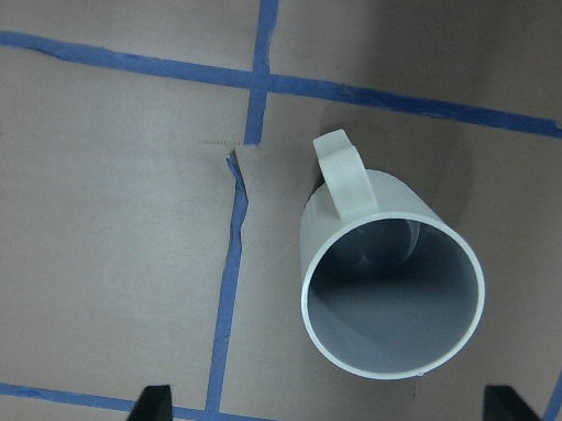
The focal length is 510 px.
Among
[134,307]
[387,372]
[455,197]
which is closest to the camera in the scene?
[387,372]

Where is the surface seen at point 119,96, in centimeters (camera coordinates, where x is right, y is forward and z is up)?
(-9.3, 29.5, 6.6)

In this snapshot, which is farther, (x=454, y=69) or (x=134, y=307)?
(x=134, y=307)

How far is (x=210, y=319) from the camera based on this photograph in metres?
0.341

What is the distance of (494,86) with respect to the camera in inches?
11.47

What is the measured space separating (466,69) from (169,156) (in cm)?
18.0

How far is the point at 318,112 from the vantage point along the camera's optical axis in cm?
29.7

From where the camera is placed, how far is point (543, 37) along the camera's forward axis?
0.283m

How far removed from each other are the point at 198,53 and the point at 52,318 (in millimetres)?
200

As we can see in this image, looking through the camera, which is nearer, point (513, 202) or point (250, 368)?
point (513, 202)

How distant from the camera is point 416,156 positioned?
305mm

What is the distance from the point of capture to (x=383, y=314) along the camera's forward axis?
28.8 centimetres

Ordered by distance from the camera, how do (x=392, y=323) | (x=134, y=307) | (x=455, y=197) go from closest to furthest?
(x=392, y=323) → (x=455, y=197) → (x=134, y=307)

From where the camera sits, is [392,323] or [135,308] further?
[135,308]

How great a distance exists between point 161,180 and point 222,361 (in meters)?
0.133

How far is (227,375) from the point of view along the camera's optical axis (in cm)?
35.5

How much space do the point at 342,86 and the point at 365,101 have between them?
0.016 metres

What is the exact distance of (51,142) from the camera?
304 millimetres

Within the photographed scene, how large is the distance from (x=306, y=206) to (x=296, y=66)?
8.2 centimetres

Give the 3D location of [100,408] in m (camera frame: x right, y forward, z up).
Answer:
(-0.129, 0.364, -0.142)

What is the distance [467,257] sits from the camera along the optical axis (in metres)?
0.224

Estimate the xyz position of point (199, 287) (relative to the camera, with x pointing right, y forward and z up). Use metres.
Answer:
(-0.053, 0.334, -0.050)

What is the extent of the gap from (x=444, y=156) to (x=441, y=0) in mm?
88
